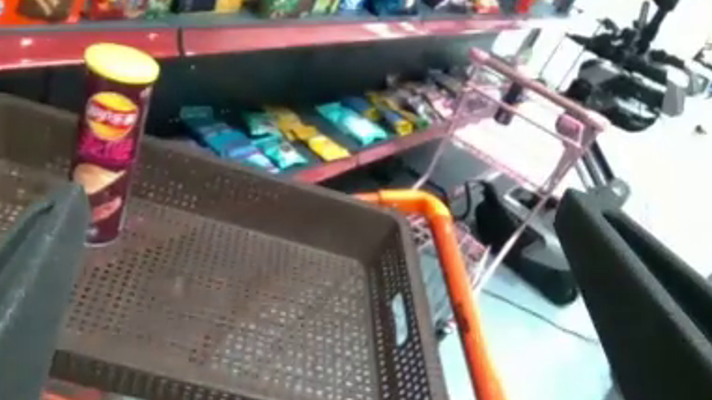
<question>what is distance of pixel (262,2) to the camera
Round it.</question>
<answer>99 cm</answer>
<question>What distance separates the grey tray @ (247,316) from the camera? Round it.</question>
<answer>63 cm</answer>
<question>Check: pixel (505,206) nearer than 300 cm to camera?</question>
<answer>Yes</answer>
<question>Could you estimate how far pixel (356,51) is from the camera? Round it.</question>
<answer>159 cm</answer>
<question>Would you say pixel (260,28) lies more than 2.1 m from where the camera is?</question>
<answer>No</answer>
